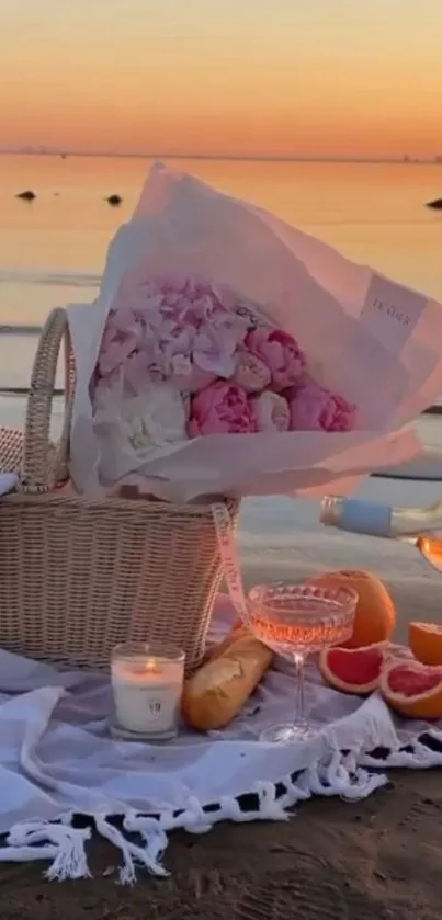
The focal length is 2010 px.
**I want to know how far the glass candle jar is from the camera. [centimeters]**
188 centimetres

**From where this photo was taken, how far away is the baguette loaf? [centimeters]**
195 centimetres

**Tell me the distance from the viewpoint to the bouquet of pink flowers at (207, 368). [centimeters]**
197 centimetres

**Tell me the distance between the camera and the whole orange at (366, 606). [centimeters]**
213 centimetres

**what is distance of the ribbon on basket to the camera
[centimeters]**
199 centimetres

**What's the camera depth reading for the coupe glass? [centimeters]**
189 centimetres

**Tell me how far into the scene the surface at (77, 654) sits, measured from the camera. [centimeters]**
207 centimetres

